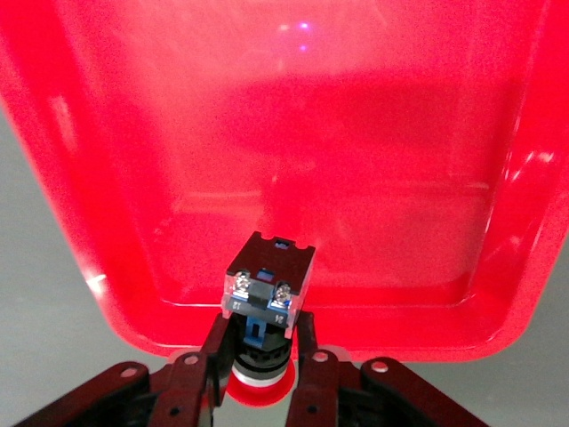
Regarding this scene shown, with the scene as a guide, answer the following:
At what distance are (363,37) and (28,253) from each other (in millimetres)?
257

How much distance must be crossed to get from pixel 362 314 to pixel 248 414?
0.556ft

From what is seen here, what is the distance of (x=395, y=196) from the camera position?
199 mm

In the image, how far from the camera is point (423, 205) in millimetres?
200

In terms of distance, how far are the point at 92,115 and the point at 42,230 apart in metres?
0.098

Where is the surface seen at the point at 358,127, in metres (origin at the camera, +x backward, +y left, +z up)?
(-0.180, -0.037, 0.047)

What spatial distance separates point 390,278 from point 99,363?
10.21 inches

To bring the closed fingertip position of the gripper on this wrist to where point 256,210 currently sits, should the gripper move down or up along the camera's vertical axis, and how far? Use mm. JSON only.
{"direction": "up", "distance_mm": 66}

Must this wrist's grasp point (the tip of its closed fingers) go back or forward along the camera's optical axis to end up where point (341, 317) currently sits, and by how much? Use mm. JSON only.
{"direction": "forward", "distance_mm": 79}

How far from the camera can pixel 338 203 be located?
0.203 metres

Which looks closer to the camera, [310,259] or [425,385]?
[425,385]

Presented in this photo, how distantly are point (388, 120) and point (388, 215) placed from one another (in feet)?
0.188

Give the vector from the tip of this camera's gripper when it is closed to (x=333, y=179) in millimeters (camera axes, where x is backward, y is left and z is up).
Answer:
(-32, -37, 84)

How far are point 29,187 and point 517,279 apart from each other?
298mm

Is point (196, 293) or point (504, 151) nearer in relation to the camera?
point (504, 151)

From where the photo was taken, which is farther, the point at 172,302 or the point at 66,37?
the point at 172,302

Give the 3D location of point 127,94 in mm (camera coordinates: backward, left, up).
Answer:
(-180, 84, 64)

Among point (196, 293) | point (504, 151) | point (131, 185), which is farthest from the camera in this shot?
point (196, 293)

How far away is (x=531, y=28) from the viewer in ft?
0.497

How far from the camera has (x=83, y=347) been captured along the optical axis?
0.950ft

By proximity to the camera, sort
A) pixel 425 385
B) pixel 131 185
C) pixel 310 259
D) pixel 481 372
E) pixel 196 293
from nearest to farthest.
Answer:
pixel 425 385 < pixel 310 259 < pixel 131 185 < pixel 196 293 < pixel 481 372

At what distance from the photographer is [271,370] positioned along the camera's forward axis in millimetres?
150

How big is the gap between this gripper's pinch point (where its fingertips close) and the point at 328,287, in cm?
8.4

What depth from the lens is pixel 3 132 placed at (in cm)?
19.5

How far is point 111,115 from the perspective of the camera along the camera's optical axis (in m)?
0.186

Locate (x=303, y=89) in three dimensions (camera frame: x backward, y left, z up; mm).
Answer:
(-172, -8, 64)

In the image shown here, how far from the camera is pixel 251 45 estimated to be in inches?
6.45
